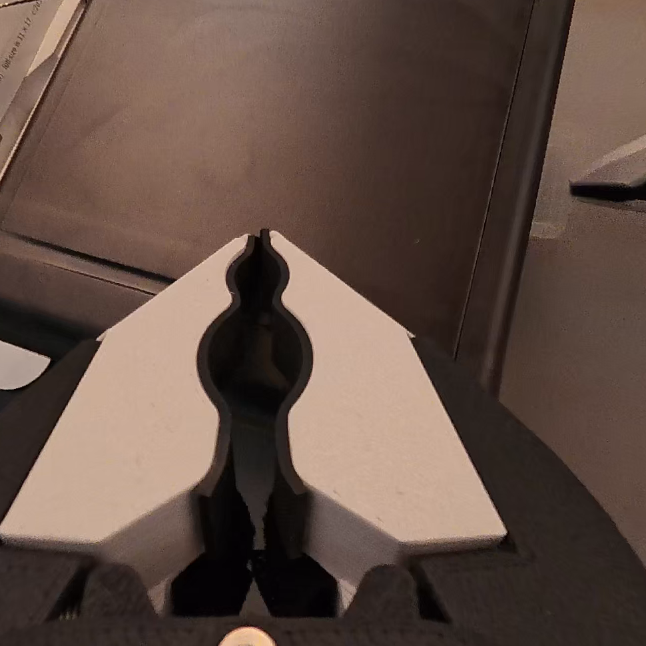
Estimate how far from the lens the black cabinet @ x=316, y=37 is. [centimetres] 17.1 cm.
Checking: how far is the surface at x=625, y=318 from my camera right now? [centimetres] 38.1 cm.
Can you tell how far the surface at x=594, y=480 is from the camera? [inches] 14.0 in.
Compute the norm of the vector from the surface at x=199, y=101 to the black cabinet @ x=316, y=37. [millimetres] 44 mm.
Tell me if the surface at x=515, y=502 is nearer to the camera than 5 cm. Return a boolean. False
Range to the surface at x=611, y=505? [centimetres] 35.4 cm.
